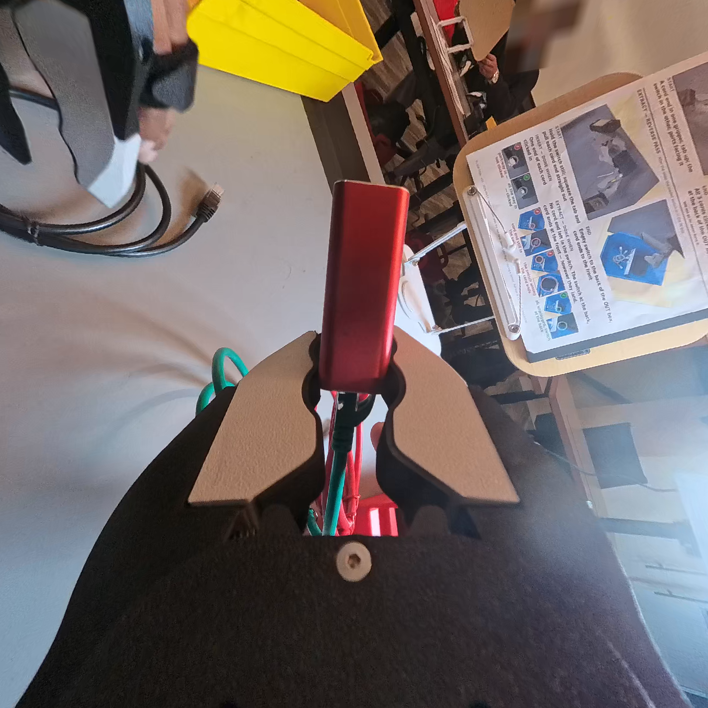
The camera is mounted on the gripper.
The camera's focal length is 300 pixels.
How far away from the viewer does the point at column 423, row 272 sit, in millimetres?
About 1970 mm.
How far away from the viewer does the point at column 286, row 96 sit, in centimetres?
About 40.5 cm.
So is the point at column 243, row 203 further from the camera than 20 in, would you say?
No.
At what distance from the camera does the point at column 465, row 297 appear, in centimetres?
About 236.9 cm.
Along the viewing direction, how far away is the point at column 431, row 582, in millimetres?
About 47 mm.
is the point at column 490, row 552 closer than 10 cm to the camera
Yes.
